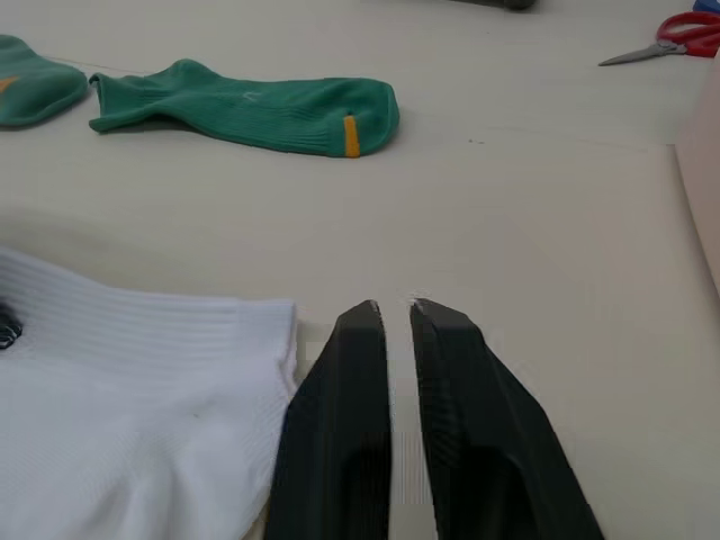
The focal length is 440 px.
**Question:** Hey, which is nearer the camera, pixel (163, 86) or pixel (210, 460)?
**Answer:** Pixel (210, 460)

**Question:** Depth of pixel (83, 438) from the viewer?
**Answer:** Approximately 14.8 cm

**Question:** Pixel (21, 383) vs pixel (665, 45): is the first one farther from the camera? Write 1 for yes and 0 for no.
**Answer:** 0

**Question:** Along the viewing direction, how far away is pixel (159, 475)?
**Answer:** Approximately 13.8 cm

